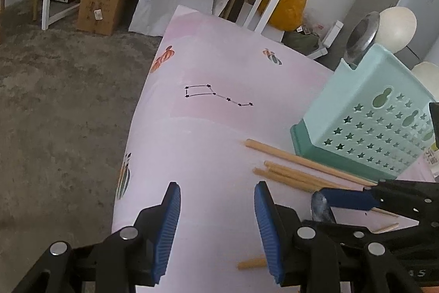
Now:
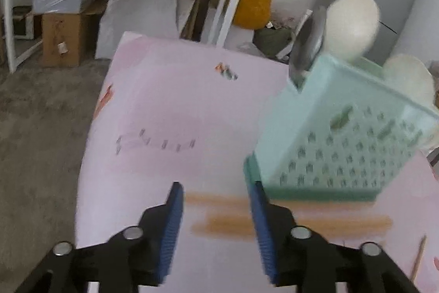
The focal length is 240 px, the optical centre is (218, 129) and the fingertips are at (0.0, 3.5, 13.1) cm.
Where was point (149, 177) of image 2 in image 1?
[216, 123]
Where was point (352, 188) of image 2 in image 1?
[376, 165]
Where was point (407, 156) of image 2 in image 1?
[421, 149]
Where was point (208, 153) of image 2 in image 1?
[262, 115]
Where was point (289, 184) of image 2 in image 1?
[331, 148]
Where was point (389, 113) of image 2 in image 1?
[415, 103]
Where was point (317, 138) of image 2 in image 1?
[363, 109]
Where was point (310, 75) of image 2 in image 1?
[364, 56]
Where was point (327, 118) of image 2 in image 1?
[372, 95]
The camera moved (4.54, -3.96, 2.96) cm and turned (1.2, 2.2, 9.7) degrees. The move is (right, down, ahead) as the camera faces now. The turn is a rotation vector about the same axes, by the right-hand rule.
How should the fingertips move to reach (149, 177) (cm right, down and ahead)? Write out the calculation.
Match in image 1: (216, 123)
Lens distortion: small
Corrected for the turn = (216, 123) rotated by (-1.2, -2.2, -9.7) degrees = (206, 129)
Parallax in x = 206 - 149 = 57 px
Pixels from centre = 206 - 218 = -12 px
Depth = (focal length * move right - pixels from centre * move ahead) / parallax = (240 * 4.54 - (-12) * 2.96) / 57 = (1089.6 - (-35.52)) / 57 = 1125.12 / 57 = 19.7 cm
Right of the camera: about -5.9 cm
Down from the camera: about 4.1 cm
From the fingertips = (right, down, depth) - fingertips = (-5.9, 4.1, 19.7) - (0.0, 3.5, 13.1) = (-5.9, 0.6, 6.6) cm
Is that point where the fingertips would close? no
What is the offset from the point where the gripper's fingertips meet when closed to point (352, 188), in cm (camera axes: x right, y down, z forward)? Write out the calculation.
Match in image 1: (376, 165)
Lens distortion: too large to triangulate
Estimated depth: about 20.2 cm
Right of the camera: about 13.1 cm
Down from the camera: about 5.7 cm
From the fingertips = (right, down, depth) - fingertips = (13.1, 5.7, 20.2) - (0.0, 3.5, 13.1) = (13.1, 2.2, 7.1) cm
Is that point where the fingertips would close? no
